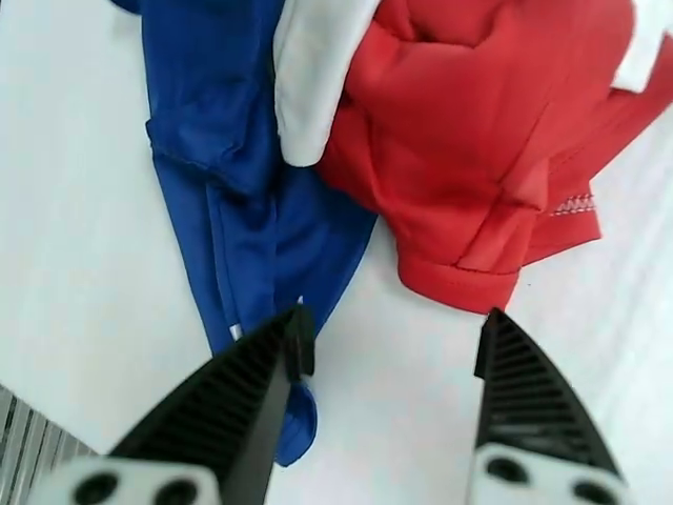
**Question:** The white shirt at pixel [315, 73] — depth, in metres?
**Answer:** 0.162 meters

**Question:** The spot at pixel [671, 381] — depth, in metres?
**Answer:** 0.175 meters

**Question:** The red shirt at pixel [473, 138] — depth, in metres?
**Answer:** 0.134 meters

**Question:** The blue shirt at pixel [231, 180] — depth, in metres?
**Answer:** 0.203 meters

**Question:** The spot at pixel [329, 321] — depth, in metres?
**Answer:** 0.224 meters

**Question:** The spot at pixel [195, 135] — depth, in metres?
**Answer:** 0.205 meters

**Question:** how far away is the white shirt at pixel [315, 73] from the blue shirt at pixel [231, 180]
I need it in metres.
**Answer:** 0.063 meters

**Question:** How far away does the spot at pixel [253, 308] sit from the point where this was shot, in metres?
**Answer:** 0.211 meters

